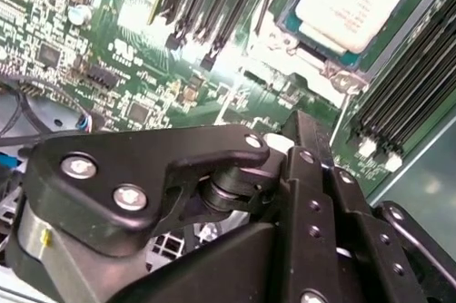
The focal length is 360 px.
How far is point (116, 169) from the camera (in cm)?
7.5
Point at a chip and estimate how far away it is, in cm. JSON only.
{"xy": [50, 55], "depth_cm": 21.0}
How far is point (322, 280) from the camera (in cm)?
6.9
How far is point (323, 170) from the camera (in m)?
0.128
